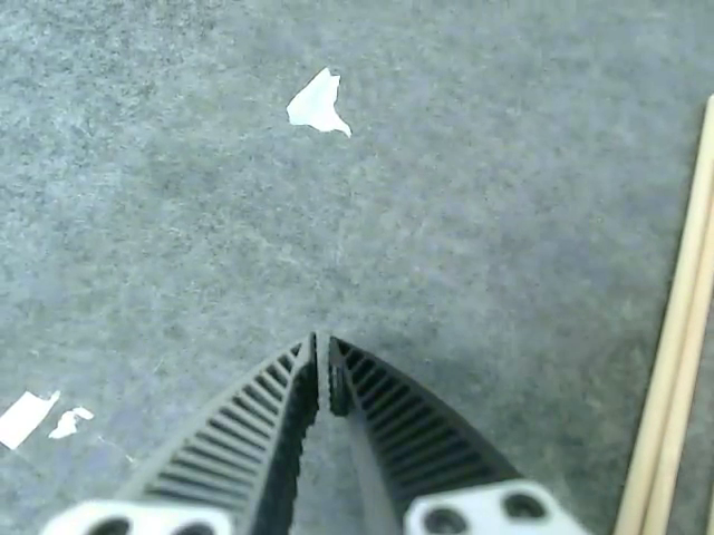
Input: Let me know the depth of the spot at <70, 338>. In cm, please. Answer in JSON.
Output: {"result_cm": 15.2}
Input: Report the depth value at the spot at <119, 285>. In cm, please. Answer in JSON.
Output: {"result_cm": 15.6}
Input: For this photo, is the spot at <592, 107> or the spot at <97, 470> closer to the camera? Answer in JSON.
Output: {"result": "spot at <97, 470>"}
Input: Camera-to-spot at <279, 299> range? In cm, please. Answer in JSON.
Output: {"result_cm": 15.7}
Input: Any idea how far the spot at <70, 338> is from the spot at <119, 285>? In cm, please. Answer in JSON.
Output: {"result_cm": 2.0}
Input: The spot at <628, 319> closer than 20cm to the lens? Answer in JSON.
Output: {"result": true}
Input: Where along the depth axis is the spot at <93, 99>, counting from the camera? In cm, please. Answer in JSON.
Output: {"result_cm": 17.4}
